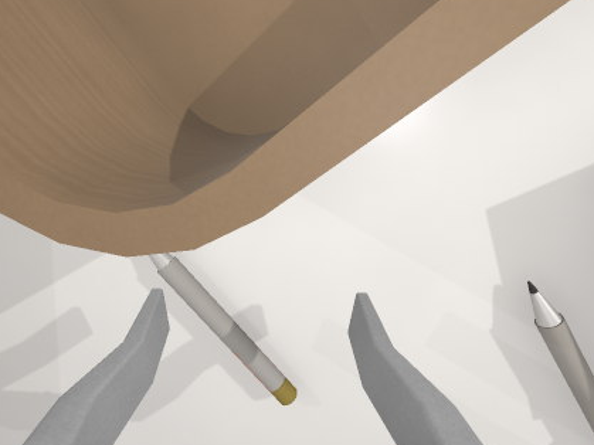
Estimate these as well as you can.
left or right of the gripper, the pen near 580,380?
right
What's the spacing between the jaw tips and the pen near 224,326?
roughly 41 millimetres
How far forward must the end effector still travel before its fingertips come level with point 382,306?
roughly 19 millimetres
Give me the range from the camera to point 572,33.
roughly 98 millimetres
